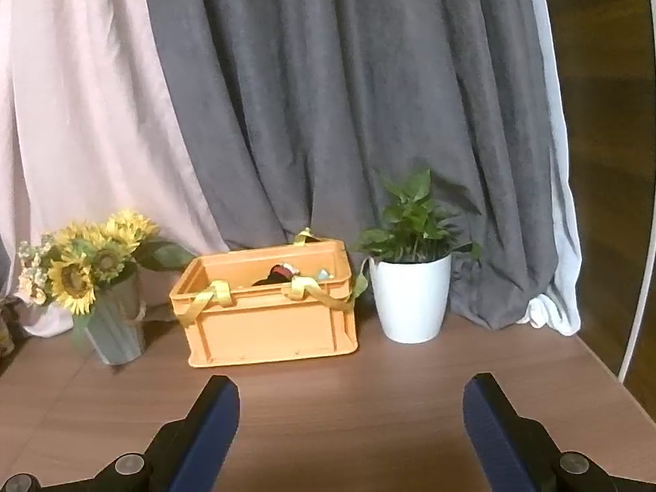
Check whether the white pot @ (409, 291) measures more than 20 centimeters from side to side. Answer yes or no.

No

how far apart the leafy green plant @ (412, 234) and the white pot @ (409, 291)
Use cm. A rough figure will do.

~9 centimeters

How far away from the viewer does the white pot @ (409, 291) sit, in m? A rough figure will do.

~0.65 meters

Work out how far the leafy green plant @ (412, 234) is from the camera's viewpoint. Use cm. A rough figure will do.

~65 centimeters

